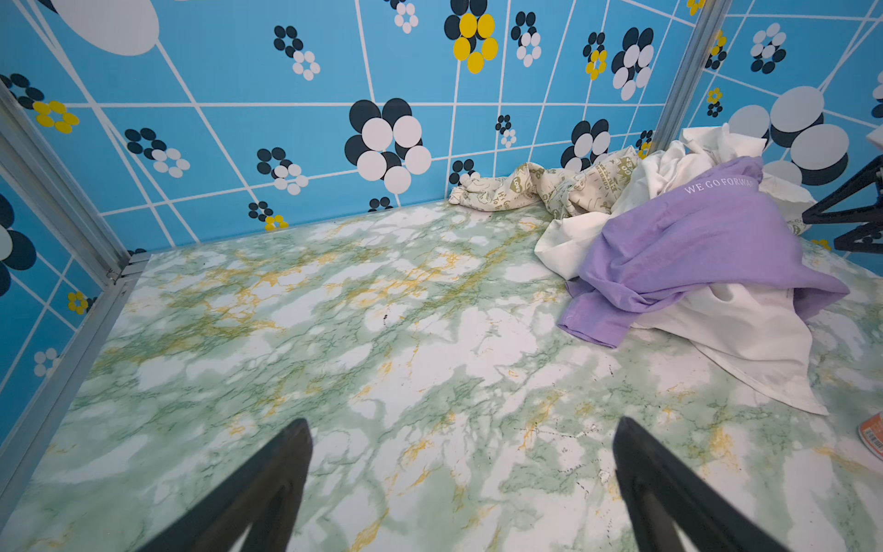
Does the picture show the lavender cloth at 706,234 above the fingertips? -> Yes.
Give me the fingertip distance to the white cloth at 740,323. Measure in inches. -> 16.0in in a straight line.
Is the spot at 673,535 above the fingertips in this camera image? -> No.
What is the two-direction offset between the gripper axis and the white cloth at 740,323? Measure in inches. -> Shift 12.5in right and 5.2in down.
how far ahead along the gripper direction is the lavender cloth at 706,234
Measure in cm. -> 26.6cm more.
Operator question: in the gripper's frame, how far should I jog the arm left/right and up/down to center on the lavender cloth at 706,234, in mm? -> You'd move 290mm right and 52mm down.
